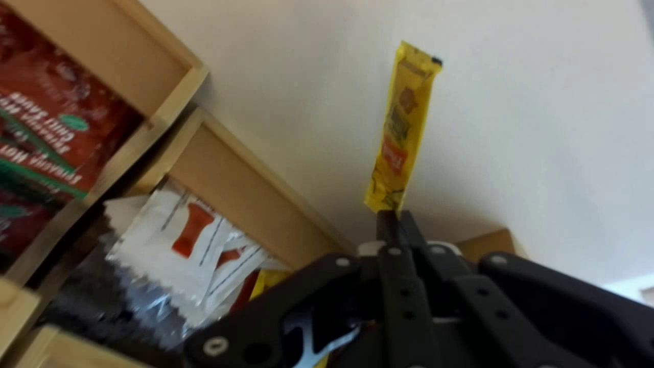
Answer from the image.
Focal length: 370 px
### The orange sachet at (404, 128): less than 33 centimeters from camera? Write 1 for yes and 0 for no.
1

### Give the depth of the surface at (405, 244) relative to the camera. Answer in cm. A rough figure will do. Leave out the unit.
13

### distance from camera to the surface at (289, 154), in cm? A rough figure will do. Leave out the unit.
22

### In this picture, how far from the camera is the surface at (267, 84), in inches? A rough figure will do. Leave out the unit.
8

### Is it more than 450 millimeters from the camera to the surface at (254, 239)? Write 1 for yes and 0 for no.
0

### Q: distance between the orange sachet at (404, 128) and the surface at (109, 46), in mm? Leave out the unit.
123

